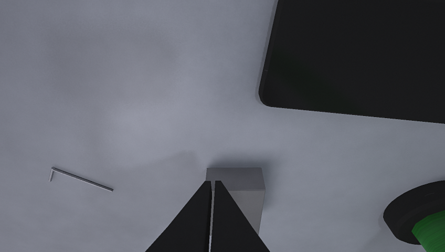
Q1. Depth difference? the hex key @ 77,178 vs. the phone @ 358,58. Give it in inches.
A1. Depth difference is 3.0 inches.

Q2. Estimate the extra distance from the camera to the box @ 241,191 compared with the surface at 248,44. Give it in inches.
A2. Estimated 1.7 inches.

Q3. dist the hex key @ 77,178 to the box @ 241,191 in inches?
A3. approx 6.4 inches

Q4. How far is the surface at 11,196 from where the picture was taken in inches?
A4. 8.8 inches.

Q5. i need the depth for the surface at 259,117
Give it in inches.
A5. Close to 6.4 inches.

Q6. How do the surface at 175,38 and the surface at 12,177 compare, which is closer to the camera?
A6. I'd say the surface at 175,38.

